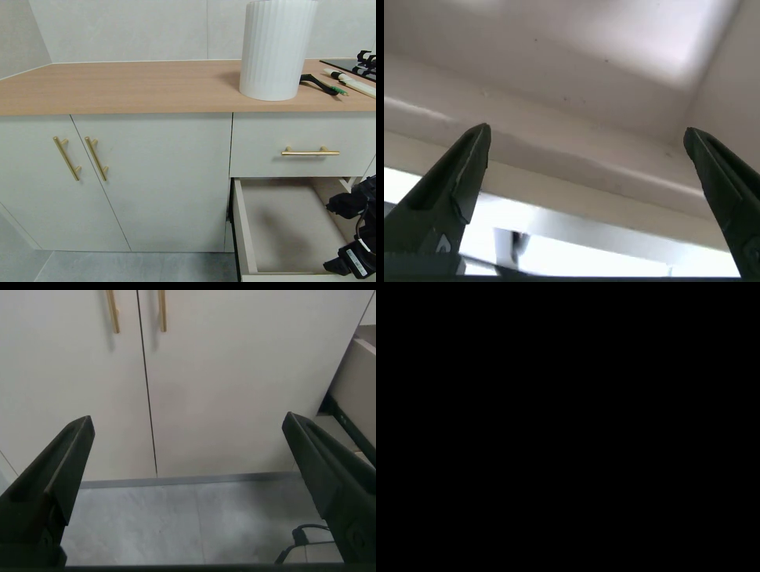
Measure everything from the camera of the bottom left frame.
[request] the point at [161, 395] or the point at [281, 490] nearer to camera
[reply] The point at [161, 395].
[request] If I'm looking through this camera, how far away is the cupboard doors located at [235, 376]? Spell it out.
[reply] Fifty-four centimetres.
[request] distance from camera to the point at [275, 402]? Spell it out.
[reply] Sixty centimetres.
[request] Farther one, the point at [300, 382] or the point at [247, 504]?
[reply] The point at [247, 504].
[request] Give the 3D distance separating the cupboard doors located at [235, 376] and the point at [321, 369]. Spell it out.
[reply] Eighteen centimetres.
